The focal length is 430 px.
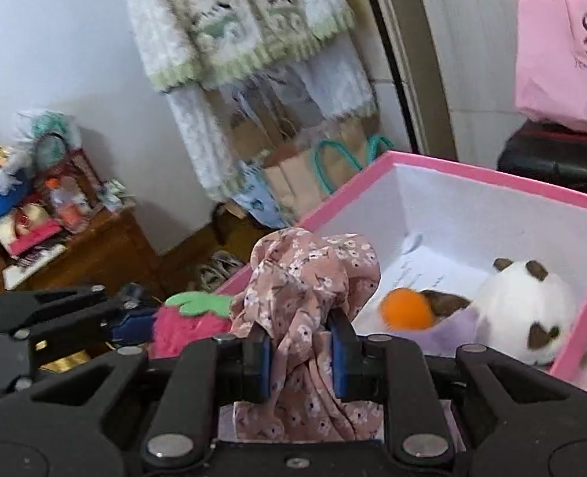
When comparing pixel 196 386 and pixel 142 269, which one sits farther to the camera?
pixel 142 269

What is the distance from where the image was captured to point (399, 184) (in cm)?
37.5

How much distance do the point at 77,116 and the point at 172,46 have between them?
67.3cm

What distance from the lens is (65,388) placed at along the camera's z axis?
2.87 inches

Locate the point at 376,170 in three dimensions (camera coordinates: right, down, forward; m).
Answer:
(0.070, -0.057, 0.353)

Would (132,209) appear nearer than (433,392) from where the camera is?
No

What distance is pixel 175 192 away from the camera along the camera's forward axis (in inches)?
65.65

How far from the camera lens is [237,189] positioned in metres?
1.174

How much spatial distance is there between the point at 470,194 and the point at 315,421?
25.4 cm

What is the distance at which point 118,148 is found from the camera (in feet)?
4.827

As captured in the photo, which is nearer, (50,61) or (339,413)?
(339,413)

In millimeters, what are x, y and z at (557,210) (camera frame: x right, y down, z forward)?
(181, -18, 256)

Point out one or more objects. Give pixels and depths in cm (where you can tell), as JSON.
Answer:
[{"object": "white plush", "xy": [525, 312], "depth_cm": 23.8}, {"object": "black case", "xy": [586, 184]}, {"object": "lilac plush", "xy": [455, 332], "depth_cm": 24.0}, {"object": "scrunchie", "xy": [307, 294], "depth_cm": 13.1}]

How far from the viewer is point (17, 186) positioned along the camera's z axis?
1129 millimetres

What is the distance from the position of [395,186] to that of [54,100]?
4.436ft

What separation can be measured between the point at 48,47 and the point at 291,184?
96.8 cm

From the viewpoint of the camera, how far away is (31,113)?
3.954 feet

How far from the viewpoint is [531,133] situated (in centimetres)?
74.6
